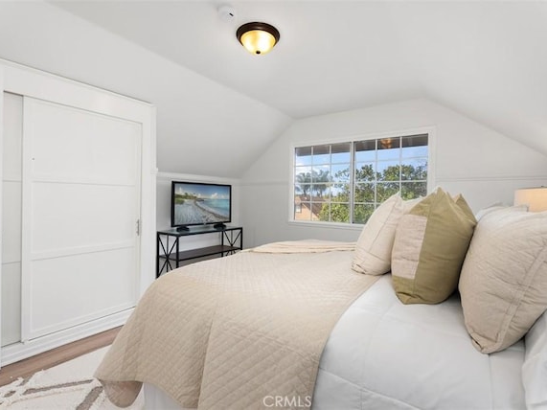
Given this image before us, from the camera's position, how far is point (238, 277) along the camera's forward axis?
145 centimetres

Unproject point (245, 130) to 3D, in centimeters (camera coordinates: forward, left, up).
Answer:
(405, 40, 107)

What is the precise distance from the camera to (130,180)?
278cm

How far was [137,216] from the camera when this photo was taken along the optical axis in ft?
9.36

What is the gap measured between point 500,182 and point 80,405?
3.99 meters

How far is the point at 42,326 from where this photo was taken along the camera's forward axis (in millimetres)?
2209

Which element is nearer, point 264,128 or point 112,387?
point 112,387

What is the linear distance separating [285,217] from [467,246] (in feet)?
11.3

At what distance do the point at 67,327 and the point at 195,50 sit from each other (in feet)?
8.42

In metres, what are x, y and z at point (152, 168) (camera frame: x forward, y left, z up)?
(2.93, 1.26, 0.38)

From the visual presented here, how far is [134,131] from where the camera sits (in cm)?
280

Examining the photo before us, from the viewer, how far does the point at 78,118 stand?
7.84ft

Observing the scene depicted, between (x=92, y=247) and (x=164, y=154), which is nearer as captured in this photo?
(x=92, y=247)

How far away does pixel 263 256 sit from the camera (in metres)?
2.00

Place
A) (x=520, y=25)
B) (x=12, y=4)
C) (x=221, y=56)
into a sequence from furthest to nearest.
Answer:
1. (x=221, y=56)
2. (x=12, y=4)
3. (x=520, y=25)

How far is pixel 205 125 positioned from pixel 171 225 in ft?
4.54

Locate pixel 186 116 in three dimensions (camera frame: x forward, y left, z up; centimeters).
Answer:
(331, 102, 104)

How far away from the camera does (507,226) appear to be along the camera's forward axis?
89cm

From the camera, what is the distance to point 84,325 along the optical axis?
2.45 metres

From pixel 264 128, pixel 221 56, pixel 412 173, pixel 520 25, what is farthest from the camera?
pixel 264 128

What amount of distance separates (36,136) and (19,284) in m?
1.13

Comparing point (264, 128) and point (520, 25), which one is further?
point (264, 128)

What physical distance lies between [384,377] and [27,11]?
9.19 ft
